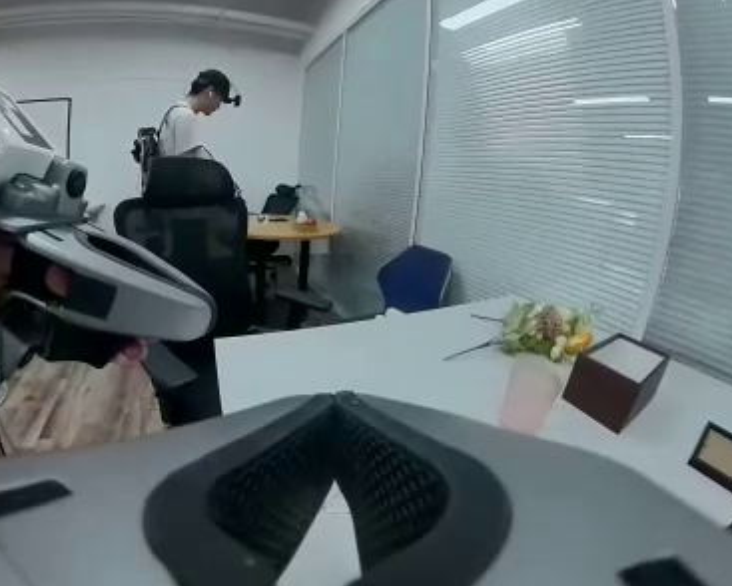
> please estimate depth for the point at (503, 156)
Give it in centimeters.
About 104 centimeters.
> From this vantage point, how far off is the point at (232, 194) (centimeters)?
Depth: 102 centimeters.
> the depth at the point at (138, 411) (centimeters)?
It's 115 centimeters away.
> distance camera the point at (344, 154)
Give it in centimeters.
It's about 221 centimeters away.
> How far away does the point at (300, 6) sit from the point where this was shot (centimeters)?
Looks like 240 centimeters.
> which is deeper the point at (332, 190) or the point at (280, 224)
The point at (332, 190) lies farther out.
